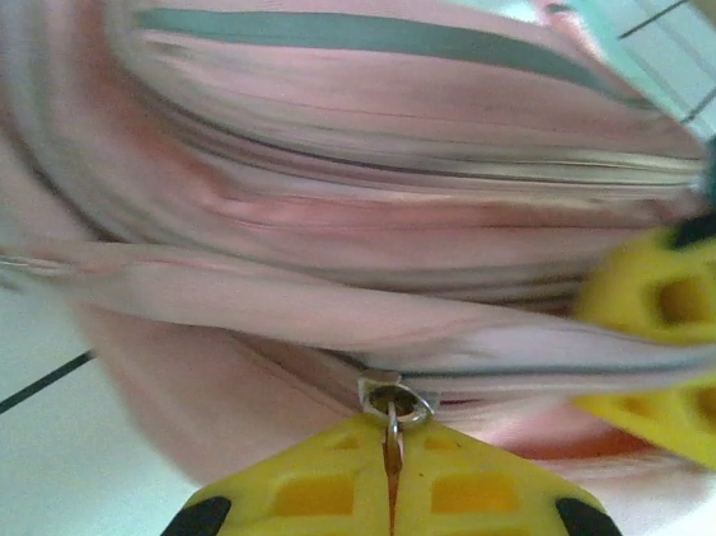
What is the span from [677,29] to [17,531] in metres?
0.68

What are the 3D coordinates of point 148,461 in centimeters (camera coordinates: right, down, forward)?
(-8.0, 7.4, 19.4)

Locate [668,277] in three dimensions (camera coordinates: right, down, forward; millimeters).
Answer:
(63, 2, 99)

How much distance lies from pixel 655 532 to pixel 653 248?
231 mm

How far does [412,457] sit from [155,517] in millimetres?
153

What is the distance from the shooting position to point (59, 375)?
196mm

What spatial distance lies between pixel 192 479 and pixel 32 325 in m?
0.09

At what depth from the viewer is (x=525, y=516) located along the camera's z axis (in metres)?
0.06

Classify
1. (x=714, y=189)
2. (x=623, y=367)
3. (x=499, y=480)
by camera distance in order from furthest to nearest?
(x=714, y=189), (x=623, y=367), (x=499, y=480)

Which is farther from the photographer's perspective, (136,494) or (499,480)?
(136,494)

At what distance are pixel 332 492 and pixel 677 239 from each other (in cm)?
8.2

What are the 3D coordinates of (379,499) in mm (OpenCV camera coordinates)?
(3, 30, 65)

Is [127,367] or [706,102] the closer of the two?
[127,367]

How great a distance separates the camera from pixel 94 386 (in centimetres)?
19.9

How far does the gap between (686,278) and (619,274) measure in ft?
0.04

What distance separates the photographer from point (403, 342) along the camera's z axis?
92 millimetres

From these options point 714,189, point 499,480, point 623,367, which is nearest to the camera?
point 499,480

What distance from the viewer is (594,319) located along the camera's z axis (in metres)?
0.11

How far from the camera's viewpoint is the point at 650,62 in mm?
473

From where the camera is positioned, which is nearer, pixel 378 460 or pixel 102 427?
pixel 378 460

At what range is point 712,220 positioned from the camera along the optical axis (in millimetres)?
96

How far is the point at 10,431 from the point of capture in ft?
0.60

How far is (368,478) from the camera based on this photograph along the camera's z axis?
0.07 m
